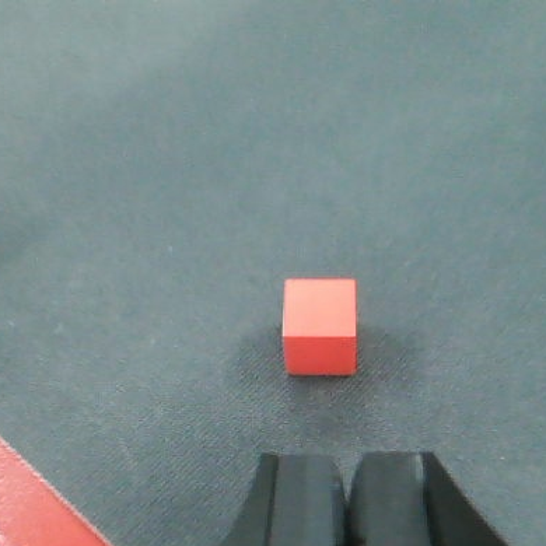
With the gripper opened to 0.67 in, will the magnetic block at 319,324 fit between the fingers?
Nope
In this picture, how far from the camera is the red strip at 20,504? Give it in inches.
Roughly 12.1 in
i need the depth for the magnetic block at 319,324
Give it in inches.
Roughly 12.8 in
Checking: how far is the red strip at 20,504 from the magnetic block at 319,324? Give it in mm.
Roughly 155 mm
